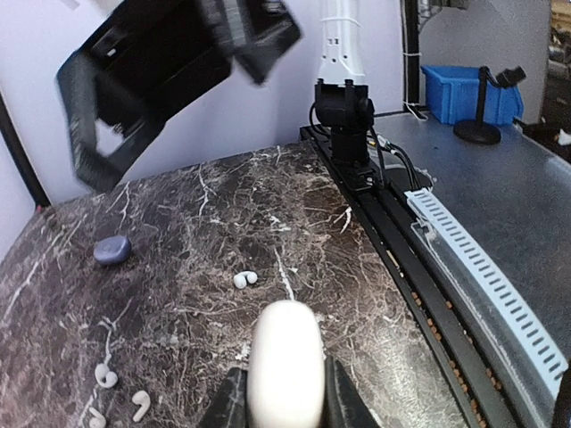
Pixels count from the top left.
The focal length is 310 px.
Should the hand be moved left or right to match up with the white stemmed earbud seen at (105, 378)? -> Left.
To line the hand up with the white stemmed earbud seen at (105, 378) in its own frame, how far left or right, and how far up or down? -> Left by 18.2 cm, down by 16.9 cm.
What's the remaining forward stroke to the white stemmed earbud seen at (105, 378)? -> 9.8 cm.
